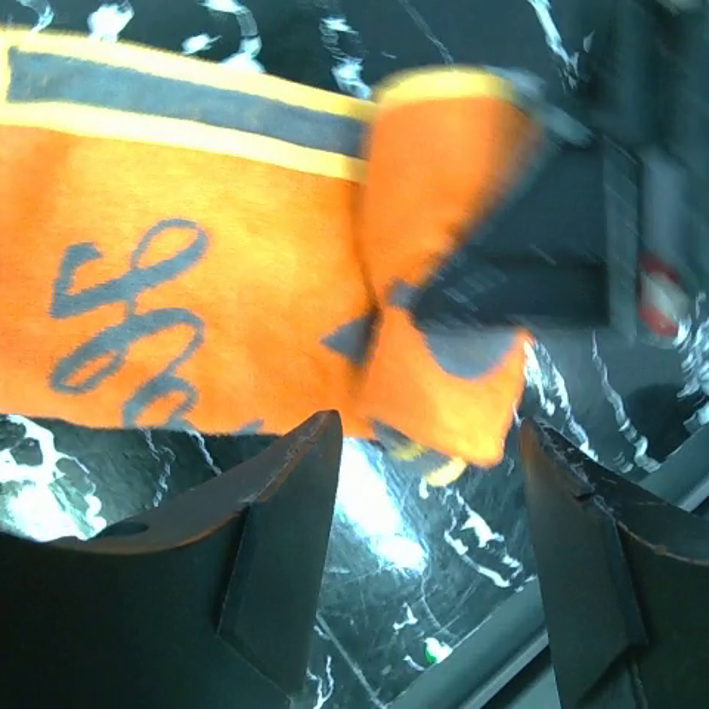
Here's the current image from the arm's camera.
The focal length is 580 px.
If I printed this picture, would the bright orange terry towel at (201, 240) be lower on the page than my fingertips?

No.

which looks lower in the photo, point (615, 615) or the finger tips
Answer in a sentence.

In the photo, point (615, 615) appears lower than the finger tips.

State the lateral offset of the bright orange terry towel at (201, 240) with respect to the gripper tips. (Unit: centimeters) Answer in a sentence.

The lateral offset of the bright orange terry towel at (201, 240) from the gripper fingertips is 8.6 centimeters left.

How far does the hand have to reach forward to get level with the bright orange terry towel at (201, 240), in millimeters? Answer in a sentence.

The along-axis distance from the fingertips to the bright orange terry towel at (201, 240) works out to 89 millimeters.

